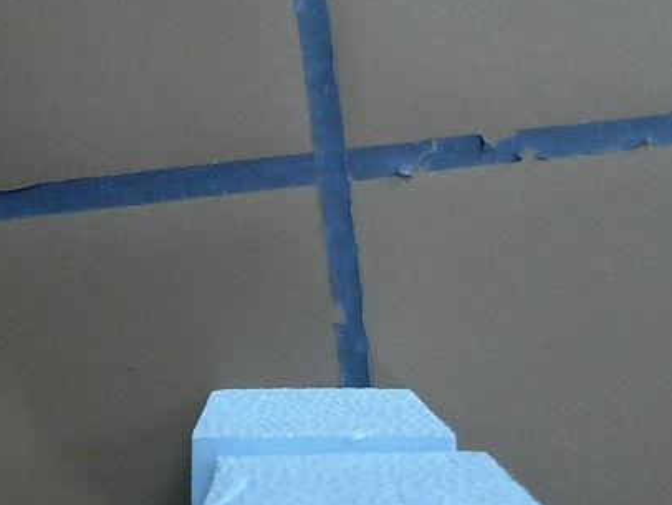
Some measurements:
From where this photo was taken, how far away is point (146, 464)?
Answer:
The camera sees point (146, 464) at a depth of 226 millimeters.
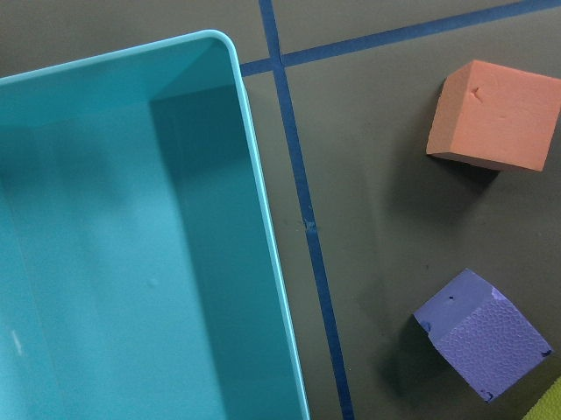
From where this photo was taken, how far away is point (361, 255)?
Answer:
The camera sees point (361, 255) at a depth of 341 millimeters.
